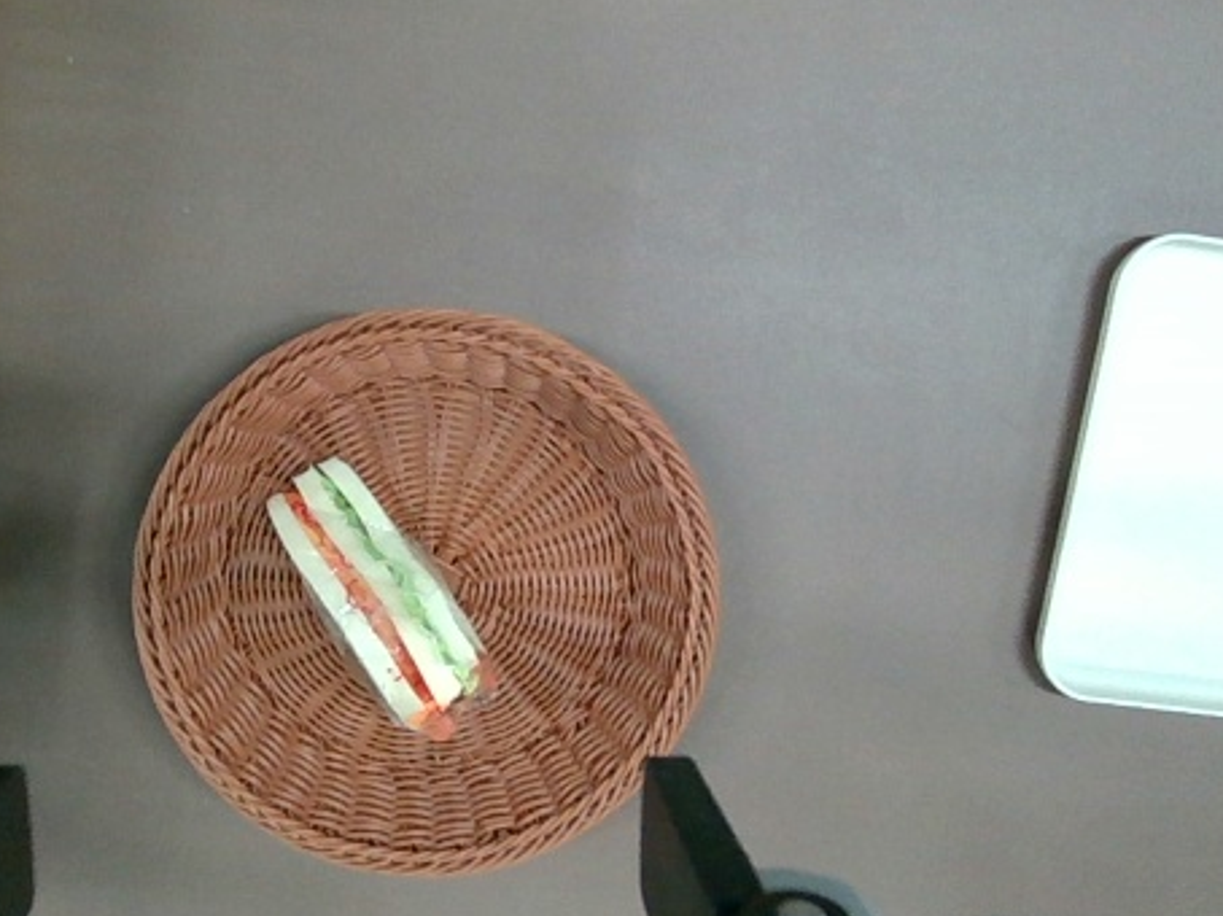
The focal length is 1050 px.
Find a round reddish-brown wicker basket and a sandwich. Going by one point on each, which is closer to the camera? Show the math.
Round reddish-brown wicker basket: pixel (556, 502), depth ≈ 56.0 cm
Sandwich: pixel (381, 596), depth ≈ 48.4 cm
Comparison: 48.4 < 56.0
Closer: sandwich
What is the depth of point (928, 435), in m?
0.578
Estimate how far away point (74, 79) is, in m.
0.537
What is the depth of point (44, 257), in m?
0.549
